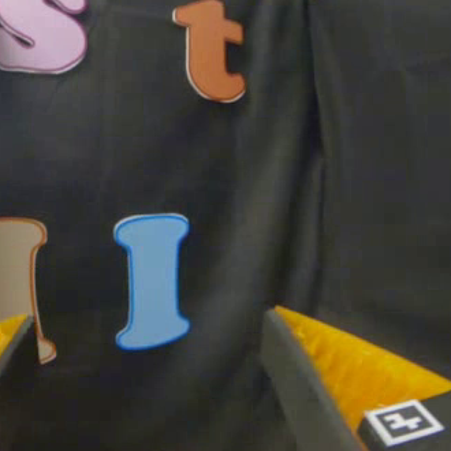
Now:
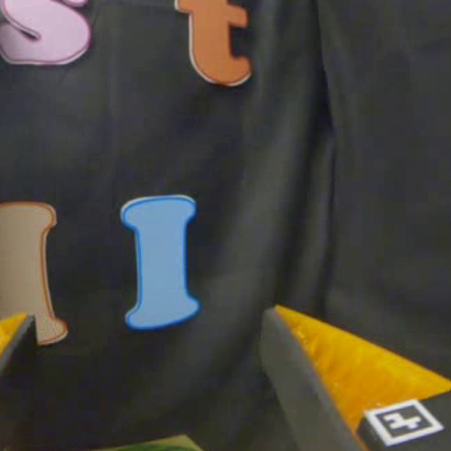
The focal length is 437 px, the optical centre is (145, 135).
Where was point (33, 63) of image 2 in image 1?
[26, 71]
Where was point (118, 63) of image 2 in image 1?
[113, 75]
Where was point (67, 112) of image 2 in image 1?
[59, 124]
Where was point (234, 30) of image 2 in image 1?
[229, 46]
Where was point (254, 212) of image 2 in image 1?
[246, 231]
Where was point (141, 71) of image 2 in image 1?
[136, 84]
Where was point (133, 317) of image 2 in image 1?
[123, 338]
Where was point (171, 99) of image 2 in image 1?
[166, 114]
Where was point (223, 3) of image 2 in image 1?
[220, 17]
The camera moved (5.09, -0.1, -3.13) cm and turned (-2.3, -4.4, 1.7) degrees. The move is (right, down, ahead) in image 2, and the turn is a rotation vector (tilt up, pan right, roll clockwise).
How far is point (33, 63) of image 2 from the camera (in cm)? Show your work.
Match in image 1: (26, 71)
Lens distortion: too large to triangulate
Depth by eye ≈ 79.4 cm
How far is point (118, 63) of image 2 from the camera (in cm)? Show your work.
Match in image 1: (113, 75)
Lens distortion: too large to triangulate
Depth by eye ≈ 85.6 cm
